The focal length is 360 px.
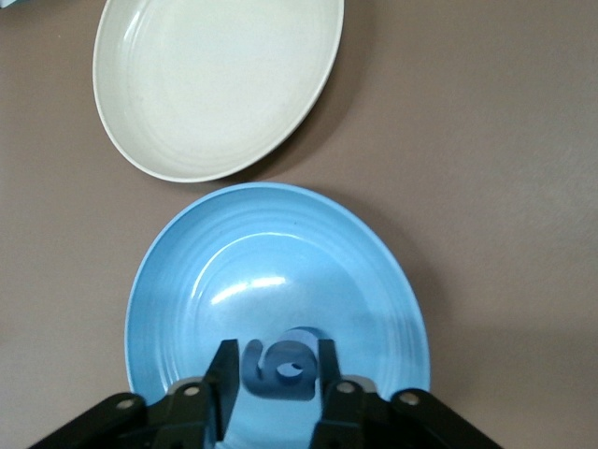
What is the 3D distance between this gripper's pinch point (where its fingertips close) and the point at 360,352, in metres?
0.07

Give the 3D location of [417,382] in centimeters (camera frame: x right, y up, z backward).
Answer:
(6.1, -8.2, -18.8)

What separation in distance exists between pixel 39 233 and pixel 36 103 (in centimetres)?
12.8

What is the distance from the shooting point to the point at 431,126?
8.49 inches

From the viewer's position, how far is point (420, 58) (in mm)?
221

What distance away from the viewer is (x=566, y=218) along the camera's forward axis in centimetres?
18.8

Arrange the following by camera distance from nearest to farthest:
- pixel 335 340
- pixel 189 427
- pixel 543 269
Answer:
pixel 189 427
pixel 543 269
pixel 335 340

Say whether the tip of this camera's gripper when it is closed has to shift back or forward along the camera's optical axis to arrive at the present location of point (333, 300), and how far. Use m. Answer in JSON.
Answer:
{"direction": "forward", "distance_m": 0.058}

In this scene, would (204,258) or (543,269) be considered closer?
(543,269)

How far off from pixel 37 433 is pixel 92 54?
344mm

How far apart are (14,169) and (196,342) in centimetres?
27.0

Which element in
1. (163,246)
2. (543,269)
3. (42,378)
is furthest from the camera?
(42,378)

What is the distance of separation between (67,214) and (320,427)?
324 millimetres

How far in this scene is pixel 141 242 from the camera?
0.29m

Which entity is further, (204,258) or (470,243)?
(204,258)

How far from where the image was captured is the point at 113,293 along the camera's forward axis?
29.8 centimetres

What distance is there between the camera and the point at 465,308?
20.2cm

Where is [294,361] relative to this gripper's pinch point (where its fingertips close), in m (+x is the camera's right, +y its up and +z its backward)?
(0.008, 0.003, 0.013)

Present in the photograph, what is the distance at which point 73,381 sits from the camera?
309 millimetres

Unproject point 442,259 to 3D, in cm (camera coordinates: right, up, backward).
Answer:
(8.2, -1.9, -20.8)

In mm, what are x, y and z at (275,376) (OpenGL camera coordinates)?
(-11, -63, -151)

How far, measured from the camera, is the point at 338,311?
0.722 ft

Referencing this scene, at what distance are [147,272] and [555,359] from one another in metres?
0.25

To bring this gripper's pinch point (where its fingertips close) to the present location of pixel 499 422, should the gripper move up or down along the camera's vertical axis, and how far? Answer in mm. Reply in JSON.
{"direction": "down", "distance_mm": 46}

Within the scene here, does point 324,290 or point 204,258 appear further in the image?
point 204,258

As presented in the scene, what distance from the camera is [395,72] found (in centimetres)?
22.6

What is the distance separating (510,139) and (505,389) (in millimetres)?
136
